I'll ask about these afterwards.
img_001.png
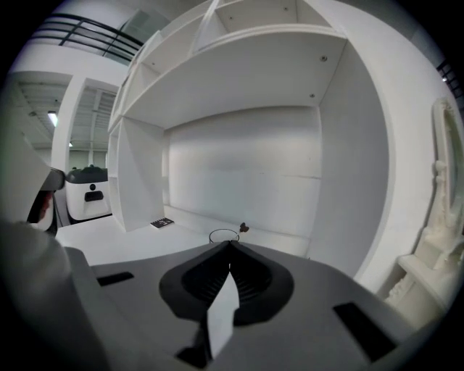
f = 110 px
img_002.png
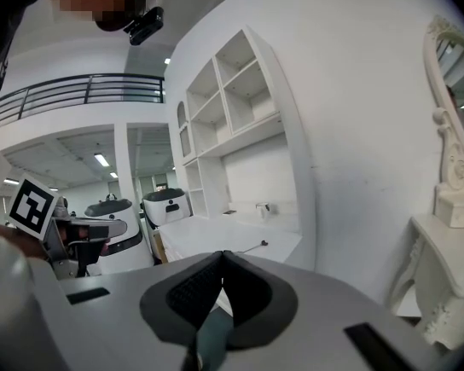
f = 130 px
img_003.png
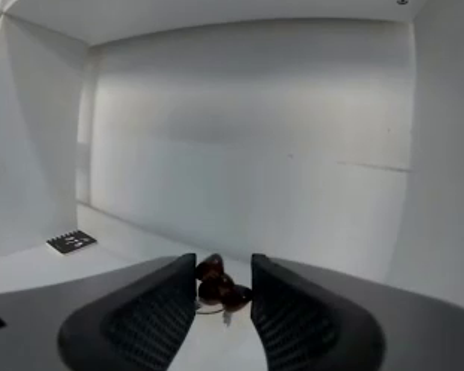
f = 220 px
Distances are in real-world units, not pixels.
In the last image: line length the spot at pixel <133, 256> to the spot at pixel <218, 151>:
30 centimetres
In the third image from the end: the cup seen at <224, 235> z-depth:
28 centimetres
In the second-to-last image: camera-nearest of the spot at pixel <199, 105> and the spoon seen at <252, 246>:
the spoon seen at <252, 246>
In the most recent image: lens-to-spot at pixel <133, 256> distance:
48 centimetres
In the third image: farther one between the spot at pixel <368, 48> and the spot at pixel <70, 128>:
the spot at pixel <70, 128>
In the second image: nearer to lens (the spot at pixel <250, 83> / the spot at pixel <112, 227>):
the spot at pixel <112, 227>
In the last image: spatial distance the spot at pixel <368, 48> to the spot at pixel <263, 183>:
28 centimetres
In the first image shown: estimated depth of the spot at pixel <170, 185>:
56 centimetres
